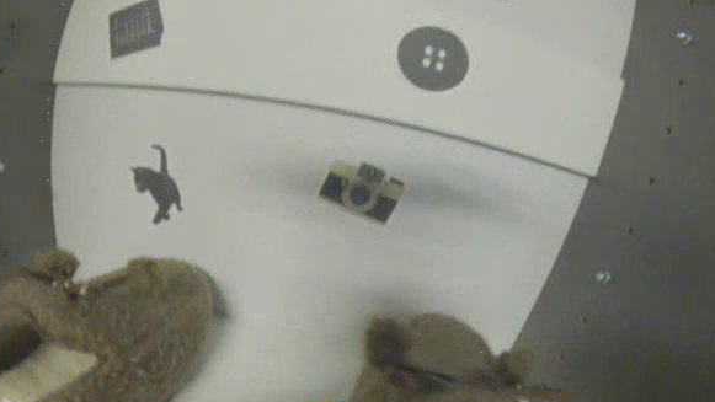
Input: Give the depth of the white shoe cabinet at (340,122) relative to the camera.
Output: 20.8 centimeters.
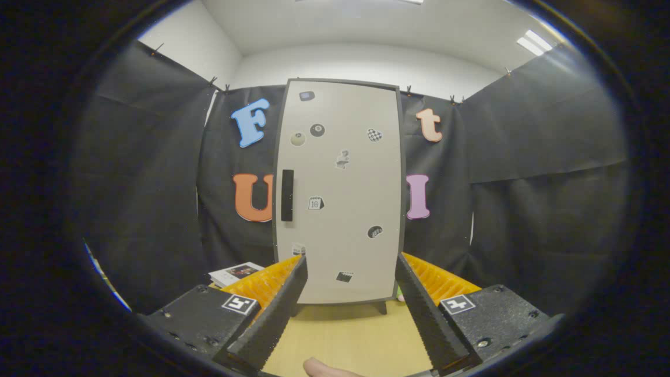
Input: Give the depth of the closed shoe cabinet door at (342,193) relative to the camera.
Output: 51.4 centimeters.
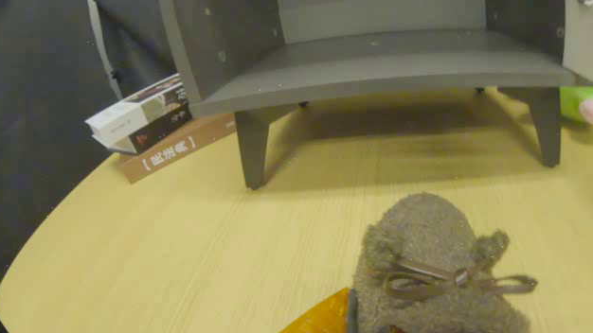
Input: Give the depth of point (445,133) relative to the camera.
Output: 35.0 centimeters.
